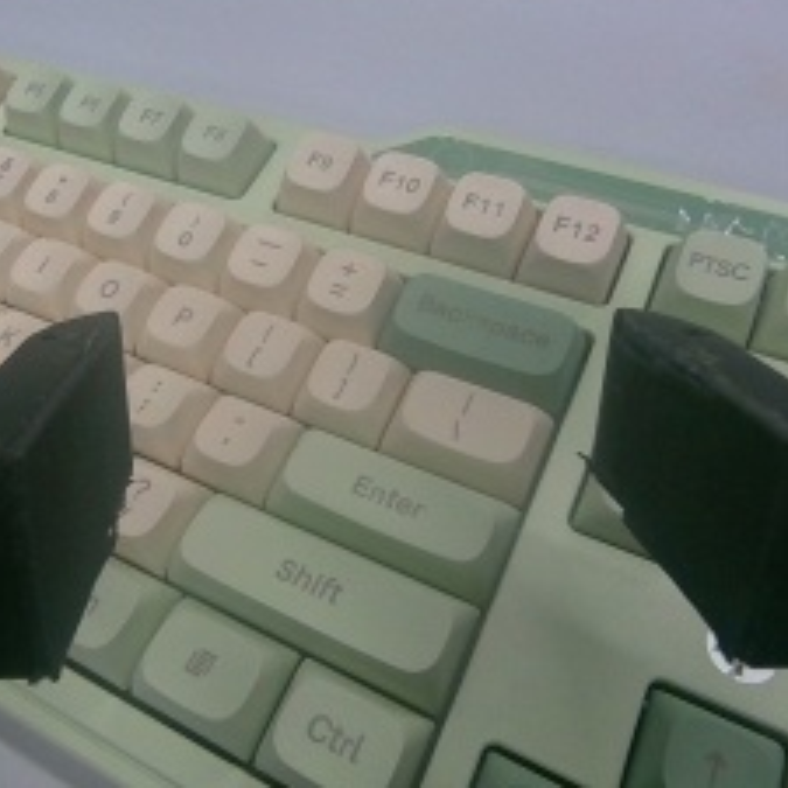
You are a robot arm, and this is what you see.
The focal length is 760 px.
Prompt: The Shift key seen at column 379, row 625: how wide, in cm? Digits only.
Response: 1.7

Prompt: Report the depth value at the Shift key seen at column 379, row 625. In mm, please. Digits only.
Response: 118

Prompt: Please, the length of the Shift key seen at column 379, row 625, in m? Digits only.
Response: 0.049

